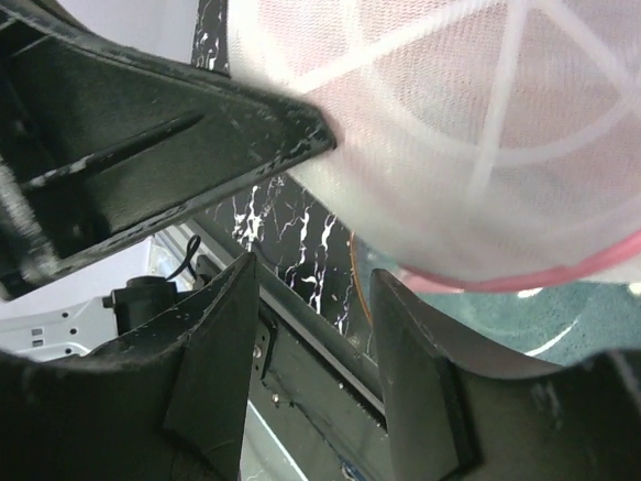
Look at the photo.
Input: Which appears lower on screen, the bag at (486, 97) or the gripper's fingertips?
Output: the gripper's fingertips
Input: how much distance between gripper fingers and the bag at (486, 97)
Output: ~7.9 centimeters
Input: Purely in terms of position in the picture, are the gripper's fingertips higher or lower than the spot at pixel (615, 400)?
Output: higher
